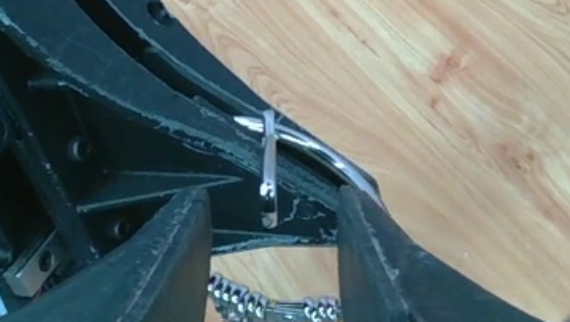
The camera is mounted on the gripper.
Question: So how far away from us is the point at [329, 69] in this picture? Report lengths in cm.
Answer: 53 cm

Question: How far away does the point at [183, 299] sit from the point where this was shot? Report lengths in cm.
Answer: 11 cm

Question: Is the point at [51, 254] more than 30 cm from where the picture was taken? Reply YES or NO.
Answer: NO

